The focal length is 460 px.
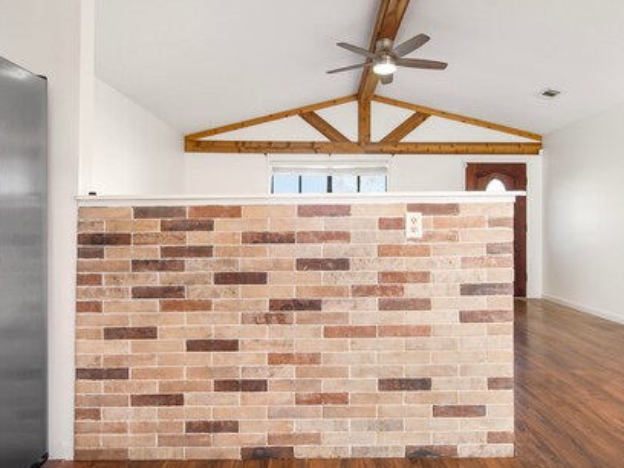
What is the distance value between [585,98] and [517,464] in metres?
4.52

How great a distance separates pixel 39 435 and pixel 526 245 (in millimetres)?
6556

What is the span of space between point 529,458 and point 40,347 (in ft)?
6.93

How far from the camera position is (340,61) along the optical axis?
16.8 ft

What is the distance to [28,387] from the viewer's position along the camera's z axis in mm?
1845

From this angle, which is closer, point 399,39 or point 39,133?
point 39,133

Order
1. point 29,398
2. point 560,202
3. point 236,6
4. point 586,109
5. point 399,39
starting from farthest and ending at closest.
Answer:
1. point 560,202
2. point 586,109
3. point 399,39
4. point 236,6
5. point 29,398

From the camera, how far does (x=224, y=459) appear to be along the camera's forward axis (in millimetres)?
1964

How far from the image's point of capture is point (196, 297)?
198 centimetres

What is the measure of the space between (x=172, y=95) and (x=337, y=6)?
2.34m

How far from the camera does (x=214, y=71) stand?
4789 millimetres

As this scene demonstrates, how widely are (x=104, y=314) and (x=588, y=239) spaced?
556 cm

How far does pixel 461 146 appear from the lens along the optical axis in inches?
267

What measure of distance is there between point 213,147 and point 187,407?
543cm

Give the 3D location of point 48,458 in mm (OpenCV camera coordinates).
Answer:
(-1110, 943, 1981)

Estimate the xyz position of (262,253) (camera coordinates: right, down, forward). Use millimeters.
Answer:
(-212, 80, 1972)

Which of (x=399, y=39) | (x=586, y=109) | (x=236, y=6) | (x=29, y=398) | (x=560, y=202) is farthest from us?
(x=560, y=202)

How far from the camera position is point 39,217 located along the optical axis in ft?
6.27

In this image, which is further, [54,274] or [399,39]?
[399,39]

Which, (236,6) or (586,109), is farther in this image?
(586,109)

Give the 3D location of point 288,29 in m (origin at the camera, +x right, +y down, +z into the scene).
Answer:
(-0.21, -1.87, 4.13)

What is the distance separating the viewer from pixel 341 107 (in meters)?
6.88

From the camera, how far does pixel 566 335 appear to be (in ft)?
14.0
